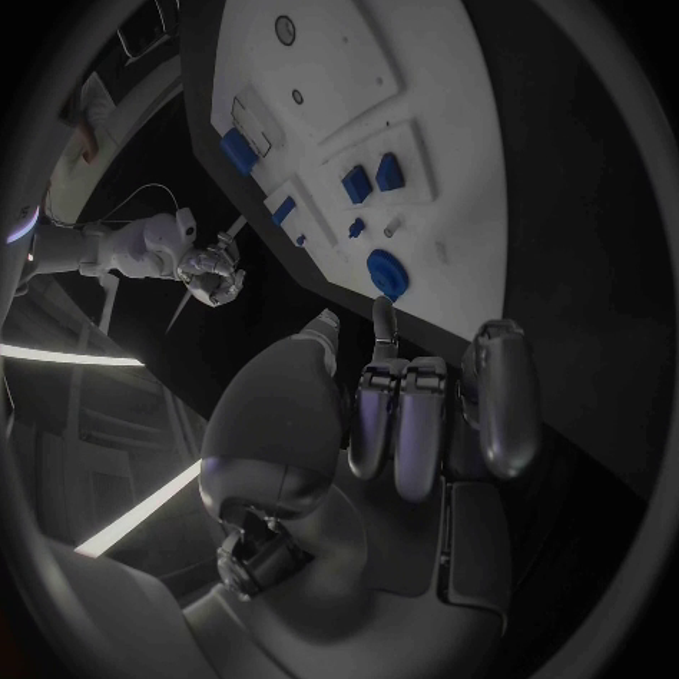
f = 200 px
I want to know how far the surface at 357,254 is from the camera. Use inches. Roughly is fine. approx. 10 in
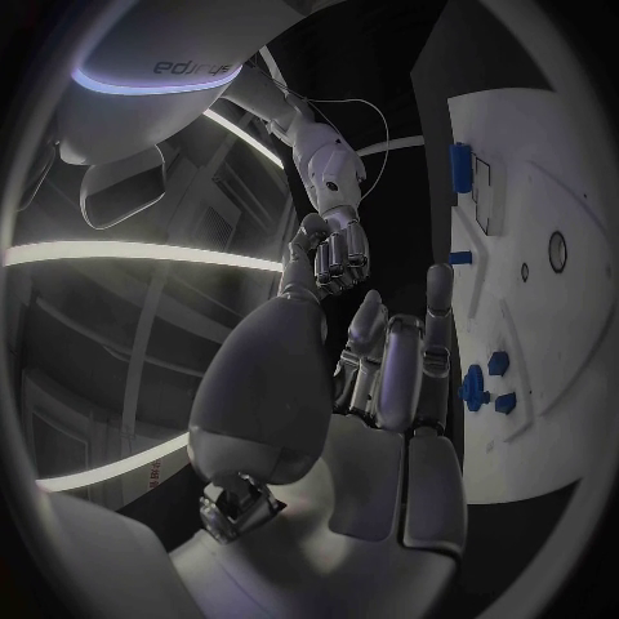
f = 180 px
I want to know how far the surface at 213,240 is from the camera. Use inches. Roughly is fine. approx. 85 in
